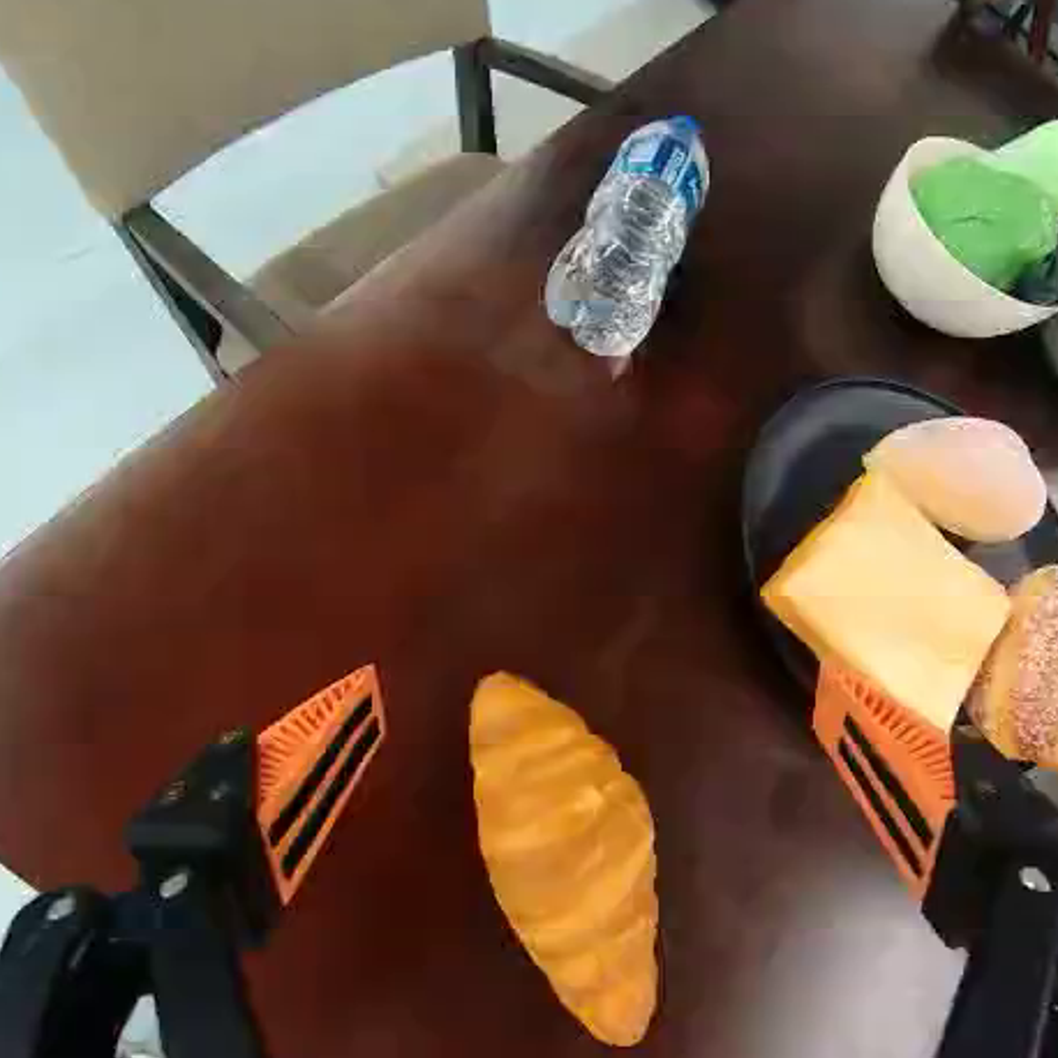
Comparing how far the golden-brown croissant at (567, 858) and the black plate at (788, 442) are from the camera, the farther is the black plate.
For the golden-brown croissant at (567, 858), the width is 0.065 m.
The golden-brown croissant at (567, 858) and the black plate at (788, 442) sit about 0.262 m from each other.
